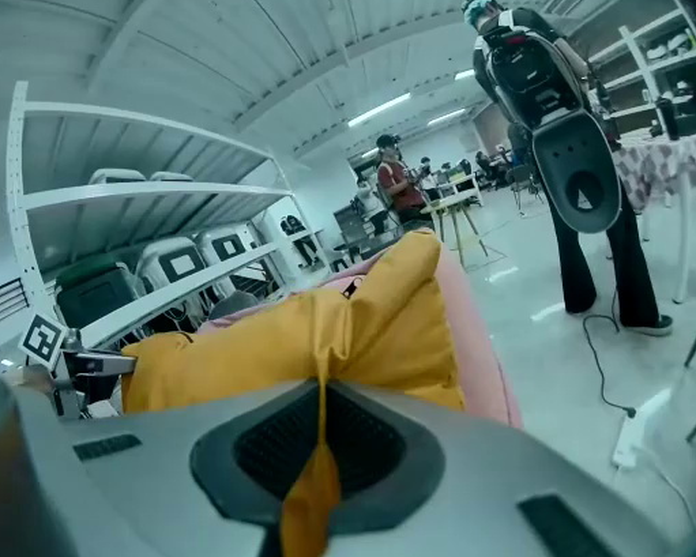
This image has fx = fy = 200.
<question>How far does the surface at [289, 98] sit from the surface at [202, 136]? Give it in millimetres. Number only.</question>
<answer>1858</answer>
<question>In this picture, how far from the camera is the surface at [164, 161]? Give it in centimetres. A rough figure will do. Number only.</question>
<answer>90</answer>
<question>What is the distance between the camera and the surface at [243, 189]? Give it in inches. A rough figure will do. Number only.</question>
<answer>45</answer>
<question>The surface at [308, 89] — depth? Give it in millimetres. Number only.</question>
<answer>2217</answer>
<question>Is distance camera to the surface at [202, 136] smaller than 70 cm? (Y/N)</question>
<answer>N.</answer>
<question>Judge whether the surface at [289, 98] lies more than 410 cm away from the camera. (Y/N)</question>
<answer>N.</answer>
